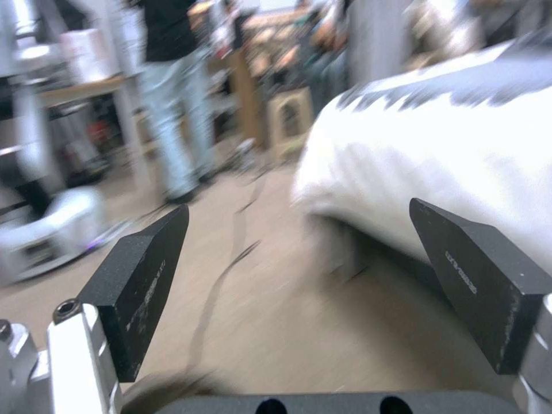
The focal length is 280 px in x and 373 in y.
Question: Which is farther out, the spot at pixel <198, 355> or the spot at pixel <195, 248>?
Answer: spot at pixel <195, 248>

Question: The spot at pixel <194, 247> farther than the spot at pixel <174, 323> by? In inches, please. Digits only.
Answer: 14.9

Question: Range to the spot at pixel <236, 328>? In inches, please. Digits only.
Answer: 31.5

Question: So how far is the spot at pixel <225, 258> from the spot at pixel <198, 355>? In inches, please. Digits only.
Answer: 16.2

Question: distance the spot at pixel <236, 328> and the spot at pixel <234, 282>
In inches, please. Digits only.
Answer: 7.6

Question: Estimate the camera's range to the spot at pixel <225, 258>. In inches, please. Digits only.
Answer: 43.9

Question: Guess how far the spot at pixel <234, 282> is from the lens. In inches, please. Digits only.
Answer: 38.5

